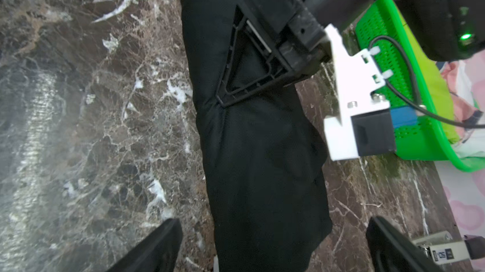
### How far to the side of the end effector does the basket near 422,141 lie?
a) right: 24.8 cm b) left: 24.8 cm
a

### What is the forward (approach-axis) distance from the jaw tips to the basket near 422,141?
a) 62.5 cm b) 107.4 cm c) 21.1 cm d) 36.3 cm
c

